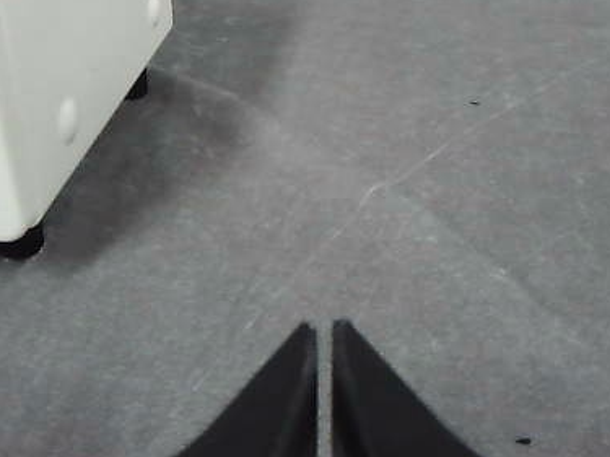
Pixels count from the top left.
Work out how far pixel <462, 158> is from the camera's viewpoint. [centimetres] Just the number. 38.4
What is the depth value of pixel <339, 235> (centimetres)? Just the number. 32.8
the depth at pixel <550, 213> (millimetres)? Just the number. 347
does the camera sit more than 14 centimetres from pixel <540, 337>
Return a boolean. true
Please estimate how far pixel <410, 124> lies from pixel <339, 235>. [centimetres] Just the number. 11.1
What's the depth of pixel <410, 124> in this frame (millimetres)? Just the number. 409
